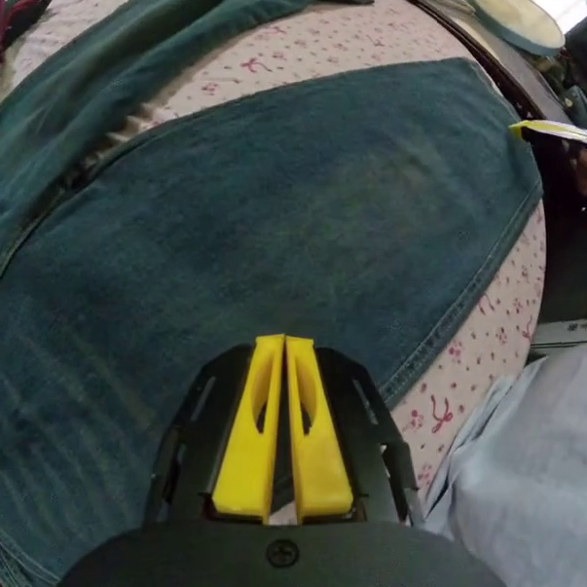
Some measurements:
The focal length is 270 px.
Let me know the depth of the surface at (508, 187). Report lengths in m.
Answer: ~0.275 m
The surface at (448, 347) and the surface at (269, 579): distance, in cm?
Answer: ~22.7 cm
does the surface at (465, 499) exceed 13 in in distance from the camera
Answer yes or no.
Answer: no
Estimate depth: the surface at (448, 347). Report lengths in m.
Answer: ~0.212 m
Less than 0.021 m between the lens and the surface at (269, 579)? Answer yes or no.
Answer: no
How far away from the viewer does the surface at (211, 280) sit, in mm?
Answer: ~180 mm
